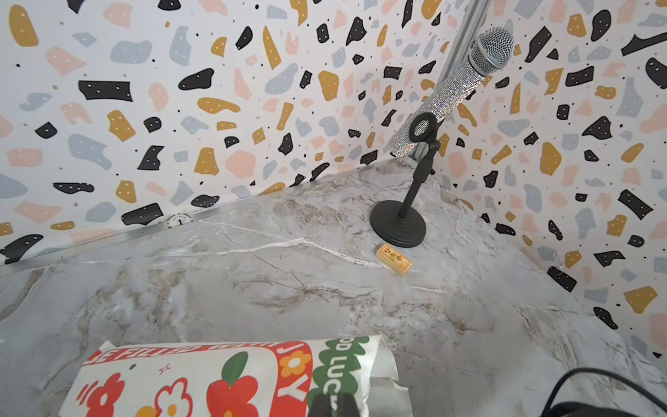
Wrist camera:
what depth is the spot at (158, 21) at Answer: The depth is 15.8 inches.
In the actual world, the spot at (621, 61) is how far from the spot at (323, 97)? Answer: ~20.1 inches
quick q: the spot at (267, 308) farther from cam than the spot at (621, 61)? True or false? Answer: false
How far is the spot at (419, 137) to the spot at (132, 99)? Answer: It's about 16.3 inches.
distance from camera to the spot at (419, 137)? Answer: Roughly 21.4 inches from the viewpoint.
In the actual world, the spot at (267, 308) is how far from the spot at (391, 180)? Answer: Just about 16.7 inches.
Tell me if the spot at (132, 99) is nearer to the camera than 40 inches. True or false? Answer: true
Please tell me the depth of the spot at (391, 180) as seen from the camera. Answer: It's roughly 30.1 inches from the lens.
